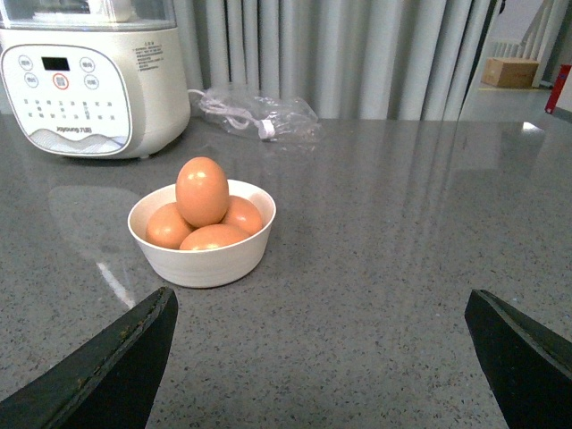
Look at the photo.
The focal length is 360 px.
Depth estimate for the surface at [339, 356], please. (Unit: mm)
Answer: 228
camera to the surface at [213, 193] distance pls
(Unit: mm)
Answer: 276
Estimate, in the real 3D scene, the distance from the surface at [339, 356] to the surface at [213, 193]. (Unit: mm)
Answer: 149
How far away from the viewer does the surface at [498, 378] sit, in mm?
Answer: 87
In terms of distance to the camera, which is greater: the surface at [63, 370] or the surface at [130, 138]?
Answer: surface at [130, 138]
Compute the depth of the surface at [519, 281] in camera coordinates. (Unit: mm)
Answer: 295
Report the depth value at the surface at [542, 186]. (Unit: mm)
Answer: 461
